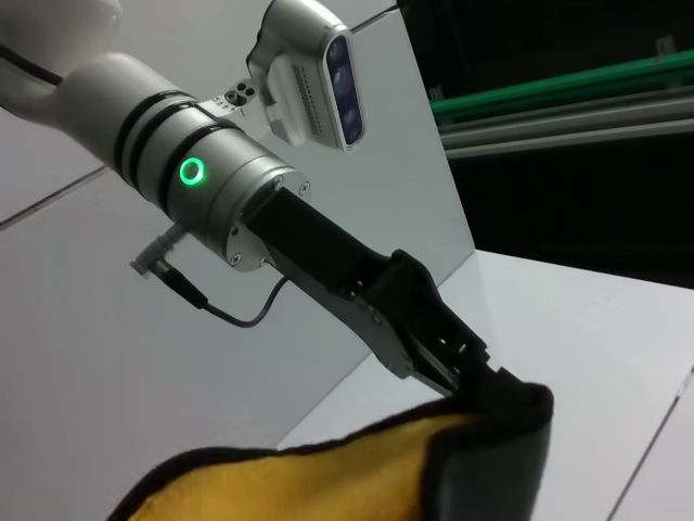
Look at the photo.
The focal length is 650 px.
Need the camera-distance difference: the spot at <593, 356> minus the spot at <72, 368>. Roughly is fine. Answer: about 4 inches
Between the spot at <98, 267> and the spot at <593, 356>, how far is it? Roughly is fine. Answer: about 23 inches
What's farther from the viewpoint: the spot at <482, 48> or the spot at <241, 296>? Answer: the spot at <482, 48>
Tell me the distance from the viewpoint to the spot at <98, 267>. Roughly is fine. Answer: about 27 inches
Which is closer to the camera if you compare the spot at <587, 407> and the spot at <552, 117>? Answer: the spot at <587, 407>
Estimate the true distance between the spot at <72, 368> and the spot at <587, 407>. Roughly is fine. Answer: about 22 inches
